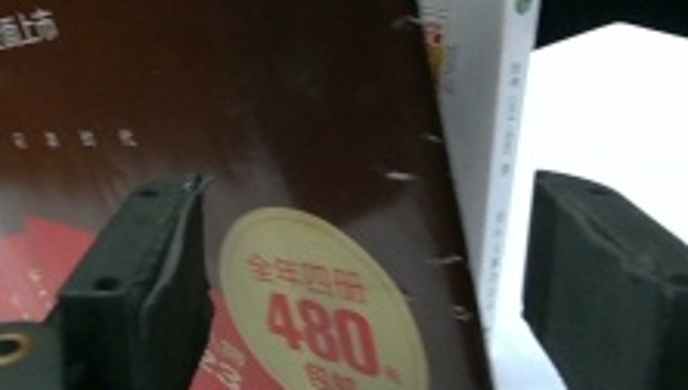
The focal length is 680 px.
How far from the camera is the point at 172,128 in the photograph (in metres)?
0.123

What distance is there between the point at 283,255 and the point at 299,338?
1.7cm

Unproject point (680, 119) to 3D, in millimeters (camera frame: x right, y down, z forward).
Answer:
(212, -48, 430)

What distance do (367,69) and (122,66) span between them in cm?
5.6

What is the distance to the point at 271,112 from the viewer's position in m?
0.106

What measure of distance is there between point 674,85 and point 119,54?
445mm

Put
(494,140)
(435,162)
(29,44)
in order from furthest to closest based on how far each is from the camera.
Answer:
(494,140) → (29,44) → (435,162)

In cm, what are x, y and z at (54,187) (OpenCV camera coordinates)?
(-6.9, -0.2, 15.6)

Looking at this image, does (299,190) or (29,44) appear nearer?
(299,190)

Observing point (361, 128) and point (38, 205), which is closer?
point (361, 128)

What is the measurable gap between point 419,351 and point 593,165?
0.320 m

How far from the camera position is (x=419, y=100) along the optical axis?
9.0 cm

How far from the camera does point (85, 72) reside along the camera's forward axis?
13.2 cm

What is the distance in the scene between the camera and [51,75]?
0.460 feet

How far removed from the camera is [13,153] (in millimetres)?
162

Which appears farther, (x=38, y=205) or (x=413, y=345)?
(x=38, y=205)

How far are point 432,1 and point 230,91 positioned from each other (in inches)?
5.12

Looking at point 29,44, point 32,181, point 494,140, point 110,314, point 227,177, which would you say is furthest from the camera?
point 494,140

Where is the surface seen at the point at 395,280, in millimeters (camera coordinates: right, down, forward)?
(8, 13, 103)

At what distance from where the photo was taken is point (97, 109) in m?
0.135

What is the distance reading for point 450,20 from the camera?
217 millimetres

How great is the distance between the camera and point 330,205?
10.6cm
